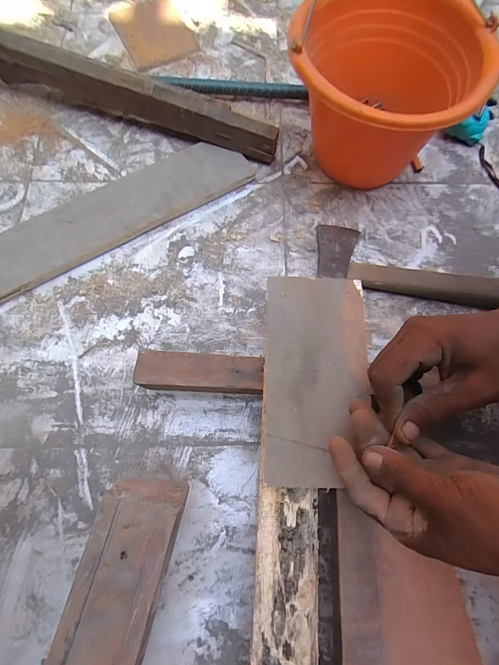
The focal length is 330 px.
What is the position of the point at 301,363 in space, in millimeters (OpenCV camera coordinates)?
(51, 31, 322)

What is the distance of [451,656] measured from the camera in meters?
0.287

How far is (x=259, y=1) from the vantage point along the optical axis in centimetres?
67.4

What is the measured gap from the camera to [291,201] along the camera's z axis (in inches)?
20.77

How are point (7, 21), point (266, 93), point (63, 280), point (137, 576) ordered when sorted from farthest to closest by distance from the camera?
point (7, 21) → point (266, 93) → point (63, 280) → point (137, 576)

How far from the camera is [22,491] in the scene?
15.72 inches

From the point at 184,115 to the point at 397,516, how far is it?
58.4 cm

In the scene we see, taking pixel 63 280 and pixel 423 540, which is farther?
pixel 63 280

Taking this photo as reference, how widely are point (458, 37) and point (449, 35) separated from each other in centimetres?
1.7

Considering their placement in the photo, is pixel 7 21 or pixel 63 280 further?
pixel 7 21

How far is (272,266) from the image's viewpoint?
0.494 metres

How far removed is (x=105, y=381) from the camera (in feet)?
1.453

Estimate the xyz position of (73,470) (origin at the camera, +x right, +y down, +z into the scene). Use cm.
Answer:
(-21.0, 16.7, 40.7)

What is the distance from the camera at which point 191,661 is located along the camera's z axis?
342 mm

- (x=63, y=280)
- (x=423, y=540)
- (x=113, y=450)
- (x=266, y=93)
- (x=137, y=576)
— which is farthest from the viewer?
(x=266, y=93)

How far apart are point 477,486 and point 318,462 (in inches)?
5.08

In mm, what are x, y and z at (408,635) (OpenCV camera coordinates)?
(150, 286, 296)

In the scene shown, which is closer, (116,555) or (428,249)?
(116,555)

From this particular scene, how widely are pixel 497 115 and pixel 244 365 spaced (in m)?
0.623

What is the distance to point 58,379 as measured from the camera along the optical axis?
44.4 cm

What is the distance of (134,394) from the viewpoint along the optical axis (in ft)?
1.433

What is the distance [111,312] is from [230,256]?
7.25 inches

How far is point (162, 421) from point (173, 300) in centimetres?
16.6
